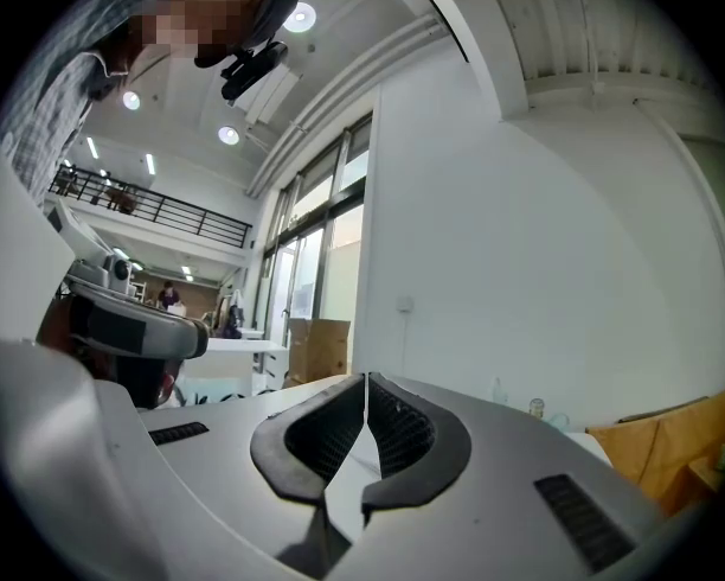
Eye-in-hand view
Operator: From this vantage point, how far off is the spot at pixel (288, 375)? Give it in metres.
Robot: 1.140 m
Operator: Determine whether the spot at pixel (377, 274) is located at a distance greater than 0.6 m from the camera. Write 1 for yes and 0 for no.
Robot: 1
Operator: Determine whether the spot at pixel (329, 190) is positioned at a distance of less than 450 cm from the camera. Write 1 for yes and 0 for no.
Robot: 1
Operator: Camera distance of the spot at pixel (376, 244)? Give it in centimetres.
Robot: 123.6 cm
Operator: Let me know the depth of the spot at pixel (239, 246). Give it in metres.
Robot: 4.356 m
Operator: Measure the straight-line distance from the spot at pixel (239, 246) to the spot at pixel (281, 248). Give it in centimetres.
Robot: 205.8 cm
